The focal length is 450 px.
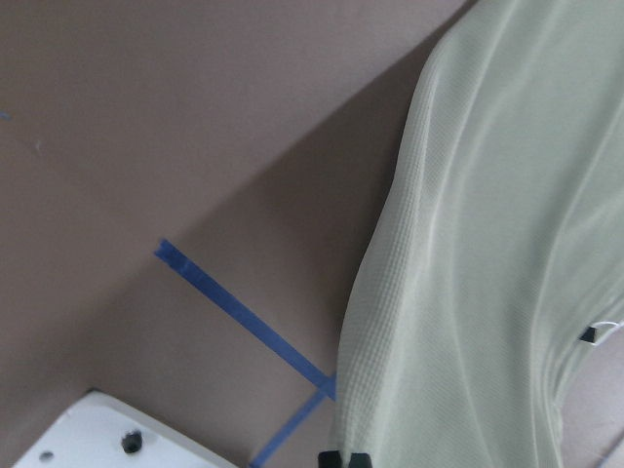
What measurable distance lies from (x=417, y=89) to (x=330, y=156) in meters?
0.07

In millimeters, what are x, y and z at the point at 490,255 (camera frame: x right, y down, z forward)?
(132, 14, 336)

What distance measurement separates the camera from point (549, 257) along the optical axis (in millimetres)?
356

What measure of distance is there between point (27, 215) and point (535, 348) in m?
0.38

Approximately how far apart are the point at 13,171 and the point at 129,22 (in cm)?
8.4

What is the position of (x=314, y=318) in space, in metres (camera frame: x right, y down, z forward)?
(0.001, 0.052, 0.286)

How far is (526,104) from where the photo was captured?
0.31 metres

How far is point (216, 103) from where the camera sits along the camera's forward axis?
0.759 feet

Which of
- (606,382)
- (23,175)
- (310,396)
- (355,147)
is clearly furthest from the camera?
(606,382)

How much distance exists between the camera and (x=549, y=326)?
38.7 cm

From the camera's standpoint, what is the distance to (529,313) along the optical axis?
36.4cm

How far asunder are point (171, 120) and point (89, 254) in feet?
0.26

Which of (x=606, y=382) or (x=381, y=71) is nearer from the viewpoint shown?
(x=381, y=71)

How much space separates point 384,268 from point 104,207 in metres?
0.14

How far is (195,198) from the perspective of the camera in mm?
238

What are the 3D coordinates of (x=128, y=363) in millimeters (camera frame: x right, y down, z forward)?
(-100, 68, 245)

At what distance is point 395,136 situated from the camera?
274 mm

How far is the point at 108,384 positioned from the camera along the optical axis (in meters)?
0.24

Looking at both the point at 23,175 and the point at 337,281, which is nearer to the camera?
the point at 23,175

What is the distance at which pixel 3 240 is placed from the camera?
20.8cm

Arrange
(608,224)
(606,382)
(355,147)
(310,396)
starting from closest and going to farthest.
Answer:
(355,147) → (310,396) → (608,224) → (606,382)

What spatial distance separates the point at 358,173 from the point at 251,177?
0.214ft

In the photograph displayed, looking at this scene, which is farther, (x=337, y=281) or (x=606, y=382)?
(x=606, y=382)
